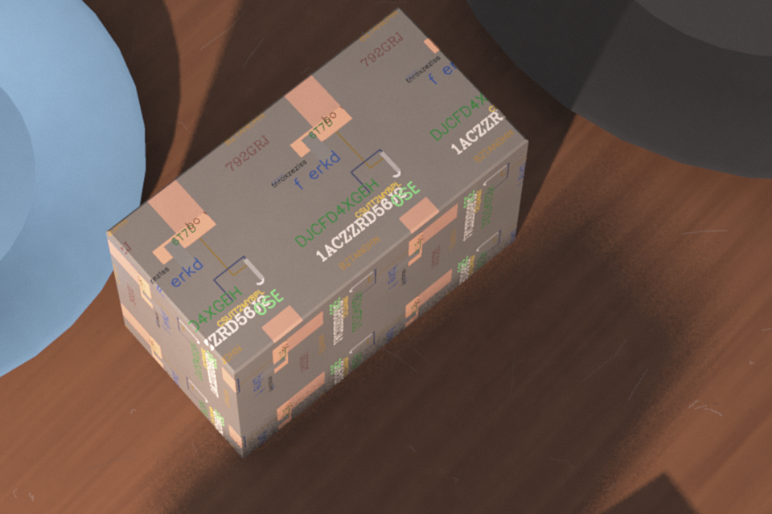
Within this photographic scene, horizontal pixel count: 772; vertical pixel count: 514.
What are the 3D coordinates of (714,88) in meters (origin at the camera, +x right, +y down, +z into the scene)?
(0.113, -0.058, 0.997)

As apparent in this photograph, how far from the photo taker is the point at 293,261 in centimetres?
89.2

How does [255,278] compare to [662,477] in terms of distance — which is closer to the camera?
[255,278]

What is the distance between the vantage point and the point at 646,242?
0.99 metres

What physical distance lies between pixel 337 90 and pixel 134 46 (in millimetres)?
124

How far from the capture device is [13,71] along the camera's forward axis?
1.00m

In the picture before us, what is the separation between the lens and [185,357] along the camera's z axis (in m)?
0.92

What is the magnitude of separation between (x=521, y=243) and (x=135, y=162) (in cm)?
13.3

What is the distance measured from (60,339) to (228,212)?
103 millimetres

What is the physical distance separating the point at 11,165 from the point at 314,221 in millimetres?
142

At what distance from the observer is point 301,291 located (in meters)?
0.89

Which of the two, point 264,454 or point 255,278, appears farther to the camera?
point 264,454

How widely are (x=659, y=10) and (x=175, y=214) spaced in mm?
212

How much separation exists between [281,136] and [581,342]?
13.5 cm

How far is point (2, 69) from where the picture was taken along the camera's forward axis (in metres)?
1.00

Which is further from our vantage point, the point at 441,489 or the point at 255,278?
the point at 441,489

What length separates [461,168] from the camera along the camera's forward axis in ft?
2.97

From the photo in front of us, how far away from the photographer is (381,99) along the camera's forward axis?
2.995 ft

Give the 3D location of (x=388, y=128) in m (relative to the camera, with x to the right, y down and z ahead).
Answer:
(0.001, -0.040, 0.909)

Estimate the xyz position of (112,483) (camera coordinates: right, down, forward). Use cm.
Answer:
(-8.9, 7.4, 95.3)

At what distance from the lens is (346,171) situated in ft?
2.96
